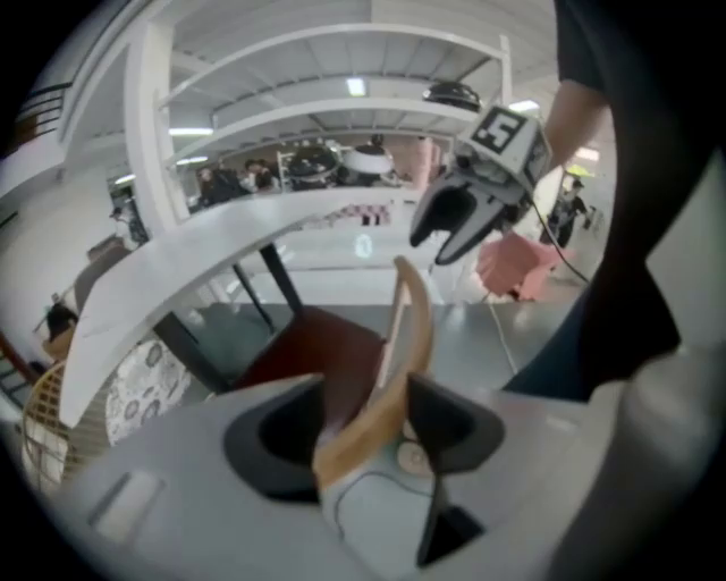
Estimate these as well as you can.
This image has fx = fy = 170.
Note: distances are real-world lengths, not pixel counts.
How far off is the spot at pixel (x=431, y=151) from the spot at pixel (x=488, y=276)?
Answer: roughly 105.6 centimetres
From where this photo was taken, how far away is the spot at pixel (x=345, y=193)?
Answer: roughly 74.8 centimetres
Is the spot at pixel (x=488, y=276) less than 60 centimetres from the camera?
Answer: no
